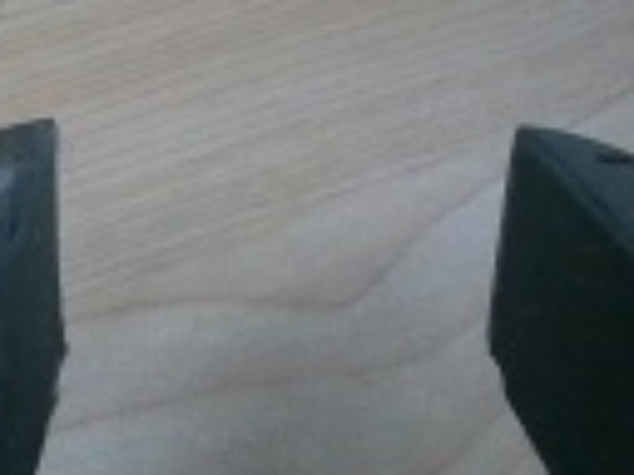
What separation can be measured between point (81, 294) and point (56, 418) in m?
0.018

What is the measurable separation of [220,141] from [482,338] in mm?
47

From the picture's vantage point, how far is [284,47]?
0.170 metres

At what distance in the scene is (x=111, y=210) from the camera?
0.151 meters

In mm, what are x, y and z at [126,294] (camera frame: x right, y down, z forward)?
(-26, 8, 144)

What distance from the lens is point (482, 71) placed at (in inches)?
6.68

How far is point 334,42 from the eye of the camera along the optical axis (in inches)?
6.74

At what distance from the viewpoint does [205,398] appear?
137 millimetres

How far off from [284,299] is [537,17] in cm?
6.7

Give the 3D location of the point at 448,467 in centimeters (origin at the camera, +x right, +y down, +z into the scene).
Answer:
(1.5, 2.8, 13.5)

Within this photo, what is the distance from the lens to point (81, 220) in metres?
0.150

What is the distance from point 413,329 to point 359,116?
3.6cm

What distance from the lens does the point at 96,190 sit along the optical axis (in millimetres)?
153

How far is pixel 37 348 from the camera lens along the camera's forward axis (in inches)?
3.64

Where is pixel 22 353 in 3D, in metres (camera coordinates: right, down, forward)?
(-0.024, 0.010, 0.086)

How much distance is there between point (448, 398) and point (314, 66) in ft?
0.188

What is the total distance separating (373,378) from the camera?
14.0cm
